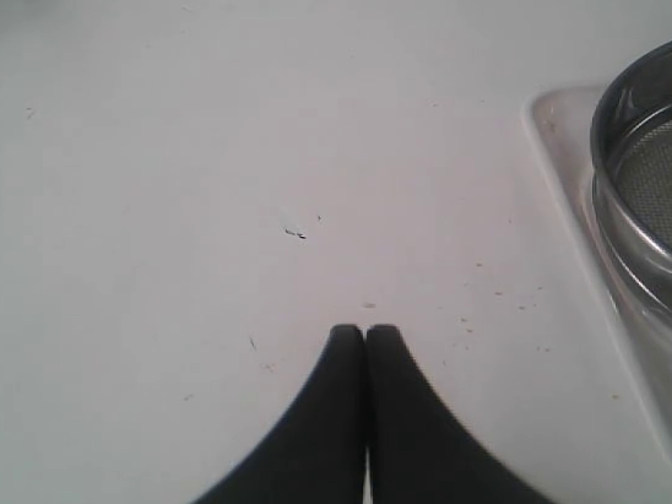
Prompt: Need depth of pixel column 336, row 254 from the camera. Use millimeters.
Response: Approx. 306 millimeters

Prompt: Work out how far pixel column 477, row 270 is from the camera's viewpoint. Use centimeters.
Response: Approx. 28.7 centimeters

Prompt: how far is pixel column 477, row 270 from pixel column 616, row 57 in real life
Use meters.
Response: Approx. 0.210 meters

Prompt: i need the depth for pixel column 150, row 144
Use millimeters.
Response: Approx. 394 millimeters

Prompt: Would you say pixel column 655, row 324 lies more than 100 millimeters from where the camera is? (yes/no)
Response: Yes

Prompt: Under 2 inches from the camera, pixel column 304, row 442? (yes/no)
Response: No

